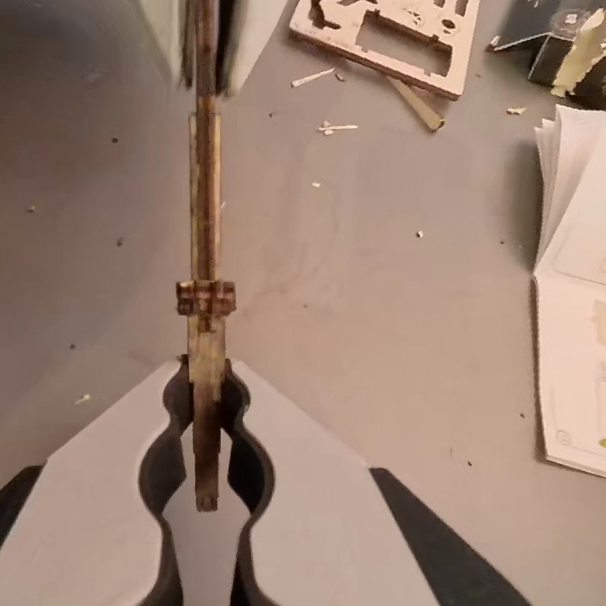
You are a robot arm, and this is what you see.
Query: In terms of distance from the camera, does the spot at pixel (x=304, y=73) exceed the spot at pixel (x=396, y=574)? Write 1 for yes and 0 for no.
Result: 1
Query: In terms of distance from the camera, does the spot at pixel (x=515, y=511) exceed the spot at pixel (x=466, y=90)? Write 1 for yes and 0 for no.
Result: 0
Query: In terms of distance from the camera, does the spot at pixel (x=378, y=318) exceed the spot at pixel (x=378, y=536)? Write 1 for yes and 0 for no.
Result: 1
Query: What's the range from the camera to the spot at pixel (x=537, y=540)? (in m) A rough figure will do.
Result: approximately 0.19 meters
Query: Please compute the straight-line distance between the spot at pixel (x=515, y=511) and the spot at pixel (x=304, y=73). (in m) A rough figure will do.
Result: approximately 0.22 meters
